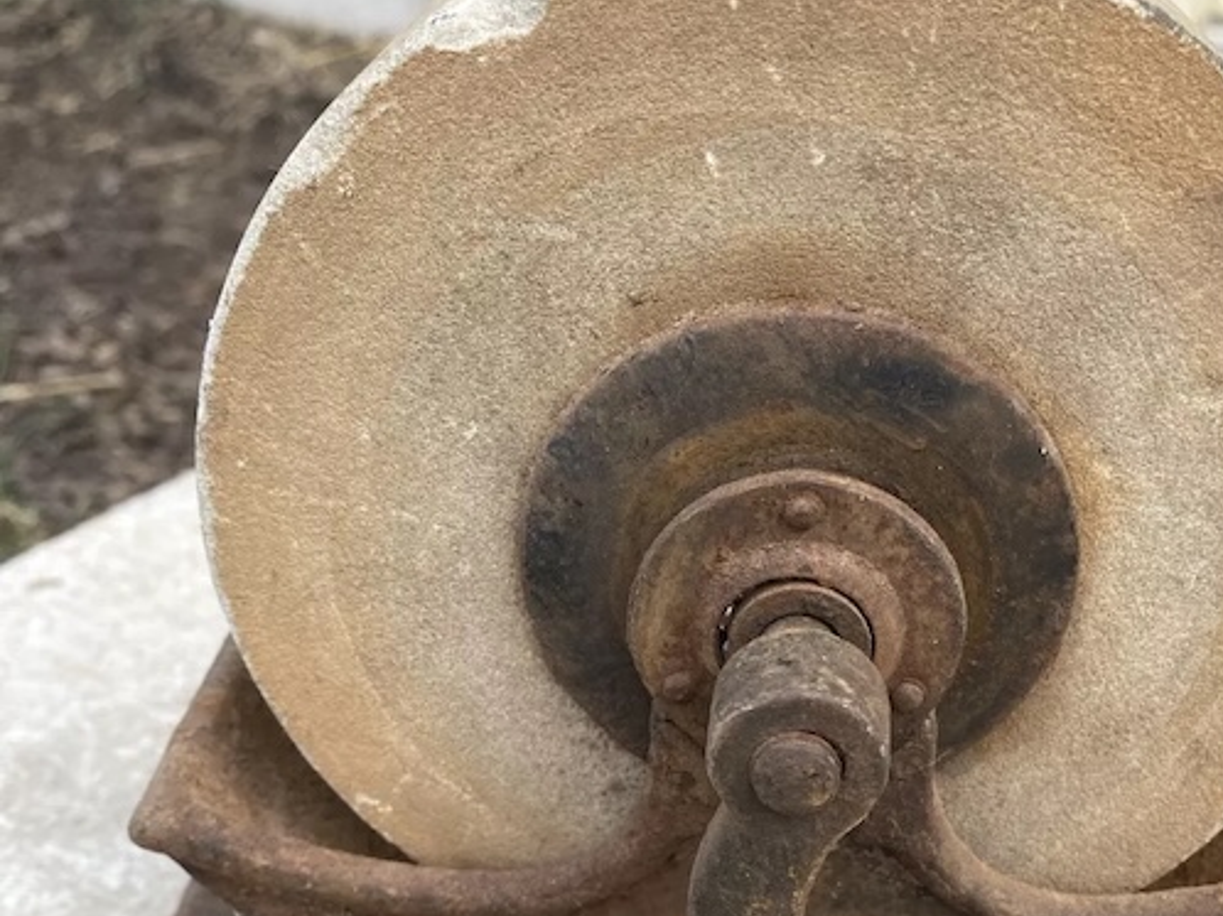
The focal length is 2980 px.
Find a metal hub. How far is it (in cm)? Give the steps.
Pixel: (806, 450)
Edge pixels: (526, 504), (1071, 514)
Size in pixels = sqrt((1071 - 526)**2 + (514 - 504)**2) = 545 px
Actual size ~ 7.7 cm
Depth = focal length * actual size / size in pixels = 2980 * 7.7 / 545 = 42.1 cm
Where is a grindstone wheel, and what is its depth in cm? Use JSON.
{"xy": [769, 202], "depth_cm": 41.7}
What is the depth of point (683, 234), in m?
0.420
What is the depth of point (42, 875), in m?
0.580
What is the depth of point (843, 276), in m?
0.420
